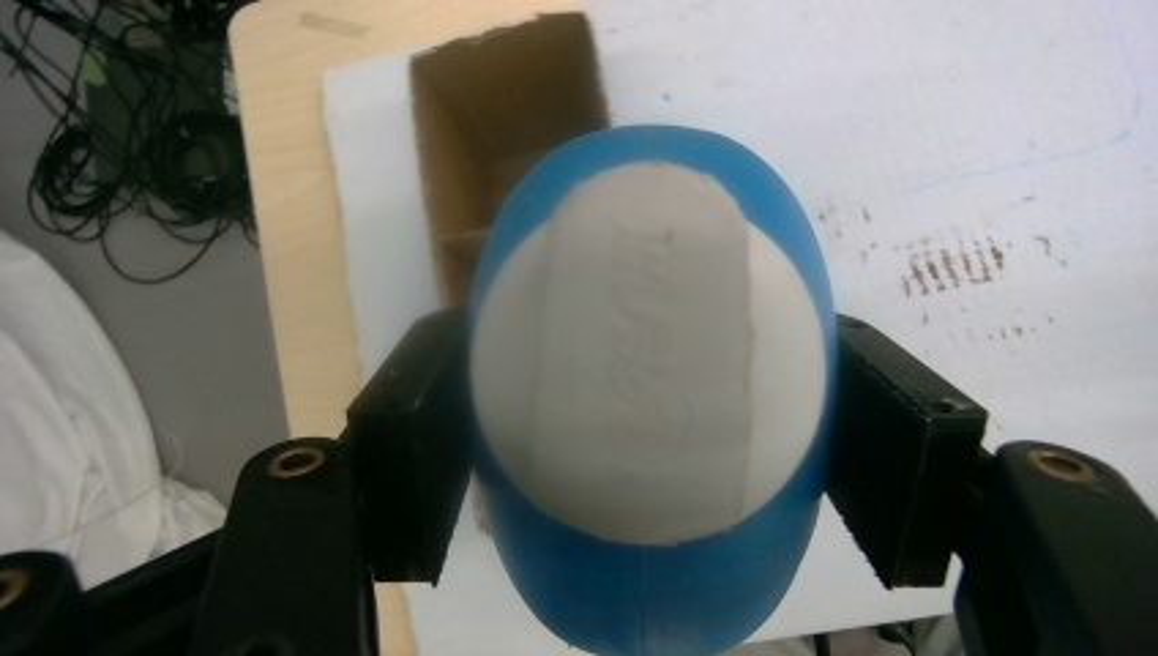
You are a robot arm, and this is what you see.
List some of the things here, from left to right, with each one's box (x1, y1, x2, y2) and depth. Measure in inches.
- white cloth: [0, 232, 224, 588]; 46.3 in
- cardboard box: [410, 14, 609, 306]; 15.0 in

